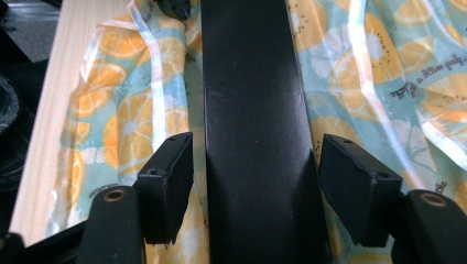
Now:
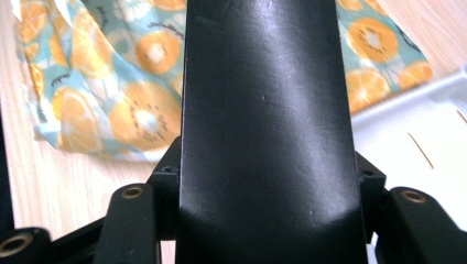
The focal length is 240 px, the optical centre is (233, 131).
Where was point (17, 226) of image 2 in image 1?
out of view
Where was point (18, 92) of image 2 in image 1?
[47, 190]
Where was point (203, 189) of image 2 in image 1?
moved
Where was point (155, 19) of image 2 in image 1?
hidden
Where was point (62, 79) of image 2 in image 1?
hidden
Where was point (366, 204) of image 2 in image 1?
on the gripper
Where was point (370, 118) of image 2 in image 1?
out of view
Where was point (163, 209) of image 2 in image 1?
on the gripper
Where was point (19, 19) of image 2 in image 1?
[82, 79]
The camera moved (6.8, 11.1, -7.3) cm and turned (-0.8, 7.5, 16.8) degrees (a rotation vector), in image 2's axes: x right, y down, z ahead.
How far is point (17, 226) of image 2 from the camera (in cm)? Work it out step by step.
Same point in image 1: out of view, so can't triangulate
Depth by eye ≈ 18.5 cm
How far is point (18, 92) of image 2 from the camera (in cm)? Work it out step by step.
Same point in image 1: (47, 190)
Lens distortion: small
Corrected for the turn = (47, 190) rotated by (0.8, -7.5, -16.8) degrees = (21, 255)
Shift in y = 255 − 92 = 163 px
Pixels from centre = 255 − 131 = 124 px
Depth = (focal length × move down − pixels from centre × move ahead) / shift = (240 × 11.1 − 124 × (-7.3)) / 163 = (2664 − (-905.2)) / 163 = 3569.2 / 163 = 21.9 cm
